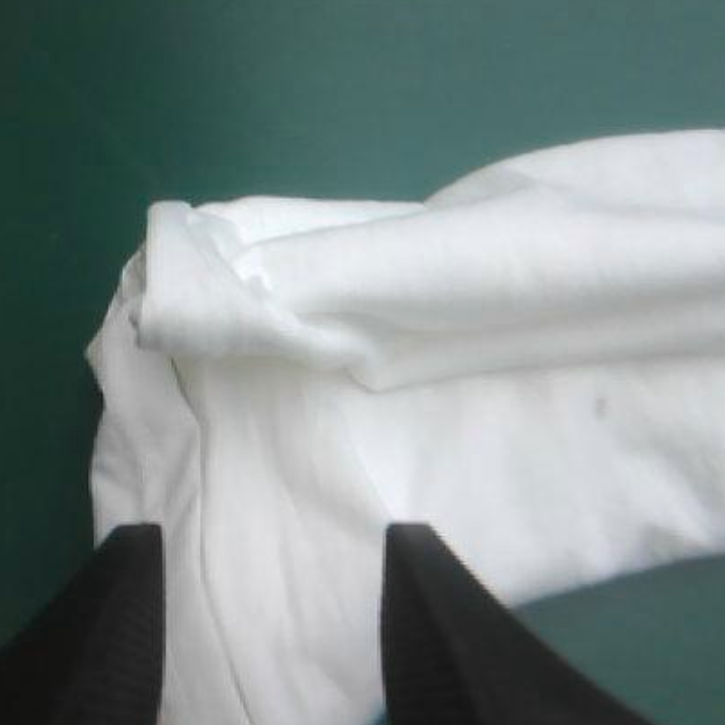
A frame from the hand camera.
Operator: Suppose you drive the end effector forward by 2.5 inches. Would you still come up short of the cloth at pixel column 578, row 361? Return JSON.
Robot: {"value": true}
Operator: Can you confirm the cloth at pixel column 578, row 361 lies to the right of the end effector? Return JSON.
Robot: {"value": true}
